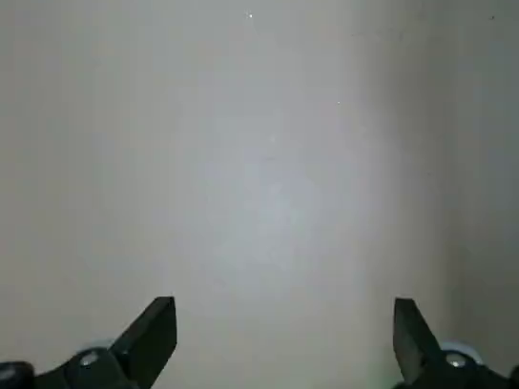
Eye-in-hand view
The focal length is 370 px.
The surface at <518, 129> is zero centimetres above the work surface.
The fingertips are forty-two centimetres off the work surface.
